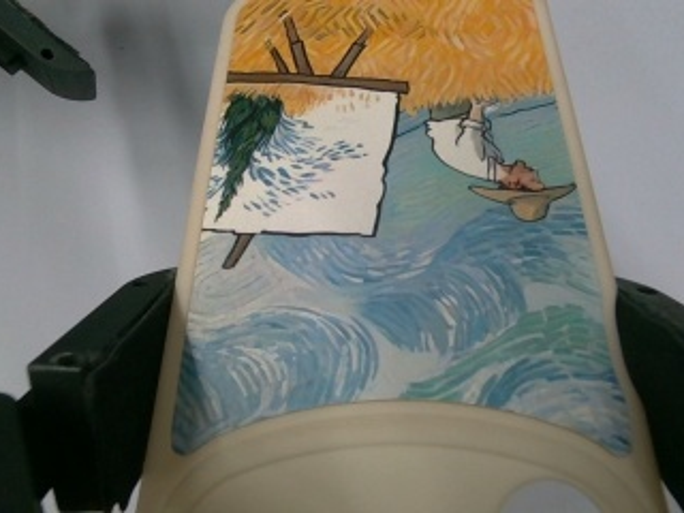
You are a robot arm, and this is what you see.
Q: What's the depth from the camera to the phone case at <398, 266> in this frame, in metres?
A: Roughly 0.074 metres from the viewpoint.
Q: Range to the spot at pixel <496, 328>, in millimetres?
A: The spot at pixel <496, 328> sits about 70 millimetres away.
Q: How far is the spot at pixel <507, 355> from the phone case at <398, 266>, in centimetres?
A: approx 2.1 centimetres
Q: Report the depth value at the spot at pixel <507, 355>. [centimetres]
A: The camera is 6.8 centimetres from the spot at pixel <507, 355>.
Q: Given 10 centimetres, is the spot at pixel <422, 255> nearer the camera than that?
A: Yep
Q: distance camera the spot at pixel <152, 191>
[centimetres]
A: Around 21.7 centimetres.
